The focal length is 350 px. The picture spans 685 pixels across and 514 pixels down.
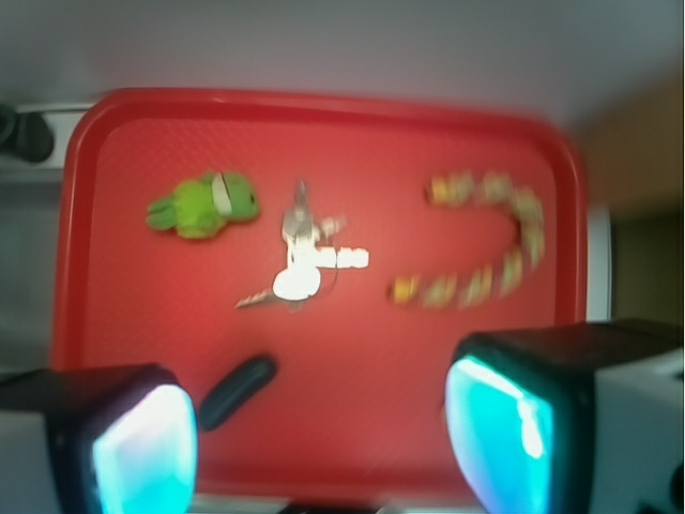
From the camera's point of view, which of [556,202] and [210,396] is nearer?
[210,396]

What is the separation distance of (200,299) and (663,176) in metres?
0.339

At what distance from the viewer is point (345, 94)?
27.5 centimetres

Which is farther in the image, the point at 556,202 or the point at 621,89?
the point at 556,202

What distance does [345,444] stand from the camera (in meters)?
0.272

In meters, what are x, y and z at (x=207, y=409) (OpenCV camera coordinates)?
(-0.084, 0.105, 0.248)

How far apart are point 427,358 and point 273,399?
0.411 feet

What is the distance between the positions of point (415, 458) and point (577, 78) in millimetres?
311

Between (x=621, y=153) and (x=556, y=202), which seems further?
(x=556, y=202)

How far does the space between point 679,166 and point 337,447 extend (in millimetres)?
310

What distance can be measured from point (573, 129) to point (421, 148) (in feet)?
0.441

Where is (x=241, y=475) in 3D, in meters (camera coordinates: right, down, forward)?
(-0.064, 0.164, 0.263)

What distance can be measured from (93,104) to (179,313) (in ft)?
0.600

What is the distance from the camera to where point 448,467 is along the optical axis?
0.277 m

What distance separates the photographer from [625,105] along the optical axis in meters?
0.241

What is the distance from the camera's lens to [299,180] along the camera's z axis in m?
0.277

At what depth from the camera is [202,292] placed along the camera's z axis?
0.268 m

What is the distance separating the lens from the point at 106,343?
10.32 inches

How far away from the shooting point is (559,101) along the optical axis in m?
0.262

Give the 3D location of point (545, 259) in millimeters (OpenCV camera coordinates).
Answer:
(186, -2, 290)

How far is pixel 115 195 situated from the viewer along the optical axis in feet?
0.878
